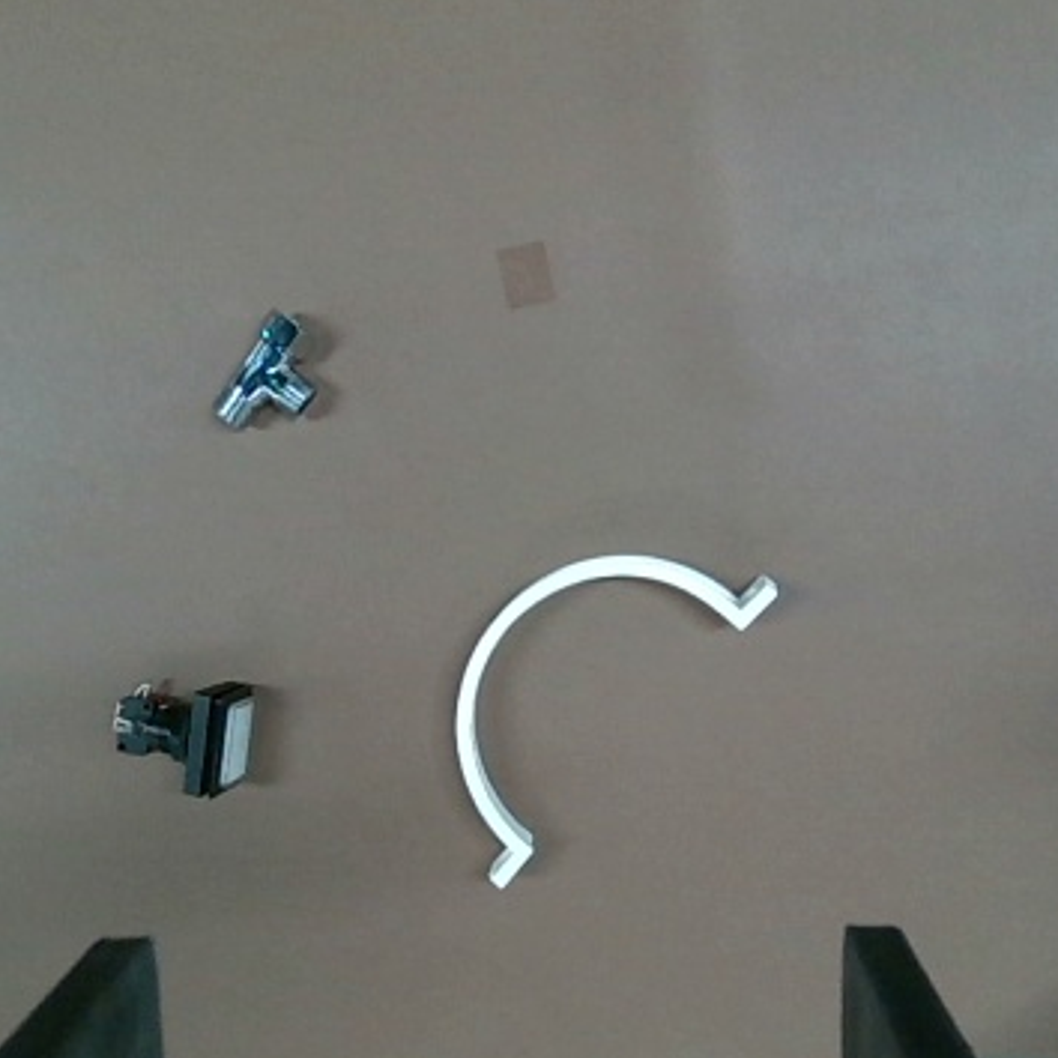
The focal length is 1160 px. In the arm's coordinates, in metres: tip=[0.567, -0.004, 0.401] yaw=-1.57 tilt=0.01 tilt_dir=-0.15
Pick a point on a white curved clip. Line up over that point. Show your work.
White curved clip: pixel (614, 566)
Where the gripper would land: (558, 586)
Error right in the image ≈ 0.027 m
Error up in the image ≈ 0.009 m
Image right, in the arm's axes = (cos(yaw), sin(yaw)) = (cos(-1.57), sin(-1.57)) = (0.001, -1.000)
Image up, in the arm's axes = (-sin(yaw), cos(yaw)) = (1.000, 0.001)
Move = error right × image right + error up × image up = 0.027 × (0.001, -1.000) + 0.009 × (1.000, 0.001) = (0.009, -0.027) m
New position = tip + move = (0.567, -0.004) + (0.009, -0.027) = (0.576, -0.031) m
Distance to move = √(0.009² + (-0.027)²) = 0.028 m
Lined up to begin with (within 0.02 m)? 0.028 ≥ 0.02, so no
